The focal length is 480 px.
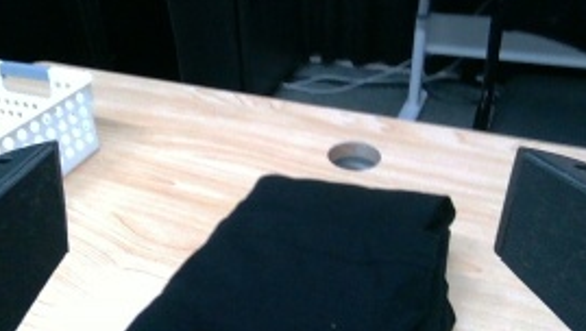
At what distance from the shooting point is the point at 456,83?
2089mm

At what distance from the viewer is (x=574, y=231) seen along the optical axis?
3.33 inches

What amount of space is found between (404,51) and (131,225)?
1944 mm

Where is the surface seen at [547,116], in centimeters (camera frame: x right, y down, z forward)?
(51.2, -10.1, 102.6)

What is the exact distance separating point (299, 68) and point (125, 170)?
6.428 ft

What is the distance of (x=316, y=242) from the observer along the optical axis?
0.31m

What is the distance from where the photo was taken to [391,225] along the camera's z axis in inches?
12.51

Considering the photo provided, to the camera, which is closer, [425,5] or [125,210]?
[125,210]

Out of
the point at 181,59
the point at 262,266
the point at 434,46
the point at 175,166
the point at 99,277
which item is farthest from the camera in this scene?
the point at 434,46

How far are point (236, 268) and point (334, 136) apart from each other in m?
0.24

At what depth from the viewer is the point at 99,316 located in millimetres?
314

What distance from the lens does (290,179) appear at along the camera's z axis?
0.38 m

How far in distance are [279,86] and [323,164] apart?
1722 mm

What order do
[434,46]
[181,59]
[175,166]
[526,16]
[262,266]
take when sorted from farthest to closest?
[434,46], [181,59], [526,16], [175,166], [262,266]

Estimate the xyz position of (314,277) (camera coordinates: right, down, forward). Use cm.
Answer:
(1.2, 6.7, 29.3)

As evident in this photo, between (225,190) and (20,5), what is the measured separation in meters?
1.25

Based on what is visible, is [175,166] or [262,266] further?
[175,166]

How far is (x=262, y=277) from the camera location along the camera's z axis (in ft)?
0.96

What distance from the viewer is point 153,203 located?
0.41 meters

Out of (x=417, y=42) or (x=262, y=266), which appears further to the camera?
(x=417, y=42)

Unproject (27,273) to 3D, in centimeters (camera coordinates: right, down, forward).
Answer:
(-4.4, 1.8, 7.5)

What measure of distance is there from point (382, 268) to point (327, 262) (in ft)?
0.11

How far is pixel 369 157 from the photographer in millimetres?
468
